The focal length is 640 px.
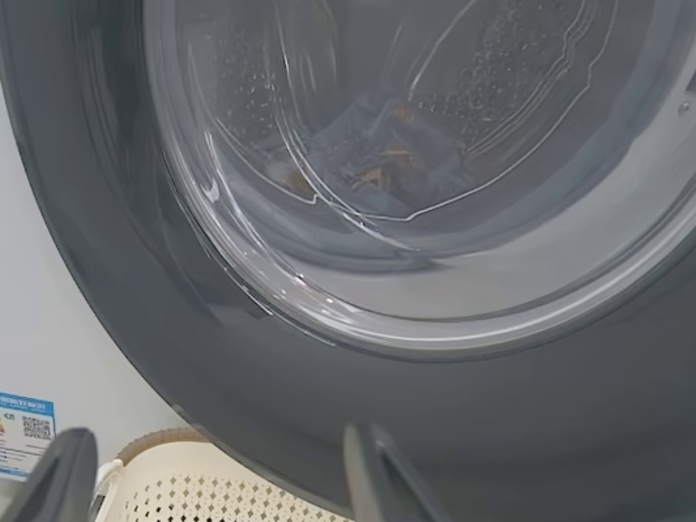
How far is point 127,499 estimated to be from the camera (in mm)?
455

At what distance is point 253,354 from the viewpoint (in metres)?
0.40

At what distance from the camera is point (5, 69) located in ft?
1.11

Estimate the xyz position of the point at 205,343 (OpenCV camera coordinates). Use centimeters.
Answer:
(-8.9, 5.3, 39.3)

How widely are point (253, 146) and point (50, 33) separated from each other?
0.455 feet

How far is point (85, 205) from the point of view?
1.217 feet

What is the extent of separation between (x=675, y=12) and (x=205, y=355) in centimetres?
31.5

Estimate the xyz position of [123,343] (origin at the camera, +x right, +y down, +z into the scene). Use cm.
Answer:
(-14.0, 5.2, 38.1)

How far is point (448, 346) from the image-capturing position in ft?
1.37

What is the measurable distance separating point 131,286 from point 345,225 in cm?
14.5

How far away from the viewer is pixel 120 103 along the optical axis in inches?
14.22

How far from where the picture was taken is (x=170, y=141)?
1.264 ft

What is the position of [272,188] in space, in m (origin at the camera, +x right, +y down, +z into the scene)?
(-0.049, -0.047, 0.421)

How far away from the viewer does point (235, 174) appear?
411mm

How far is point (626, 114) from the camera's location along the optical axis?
40.9 centimetres

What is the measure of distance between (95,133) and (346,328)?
0.20m

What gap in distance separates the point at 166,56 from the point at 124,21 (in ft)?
0.10

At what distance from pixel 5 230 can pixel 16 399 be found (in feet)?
0.53
